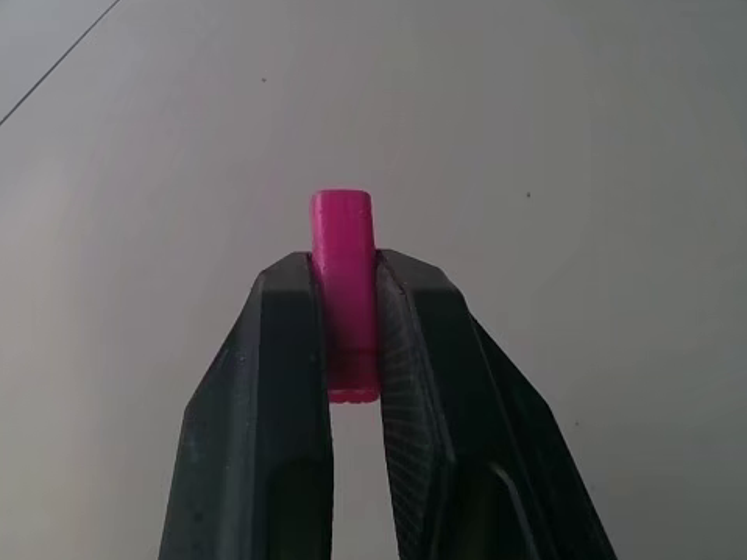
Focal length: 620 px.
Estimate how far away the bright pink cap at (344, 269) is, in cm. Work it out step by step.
Actual span ≈ 3.3 cm
Edges: (341, 190), (349, 400)
Span in pixels = √((349 - 341)² + (400 - 190)²) = 210 px
Depth = focal length · actual span / span in pixels = 620 · 3.3 / 210 = 9.7 cm
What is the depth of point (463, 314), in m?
0.073
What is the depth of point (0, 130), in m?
0.204
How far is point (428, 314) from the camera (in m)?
0.073
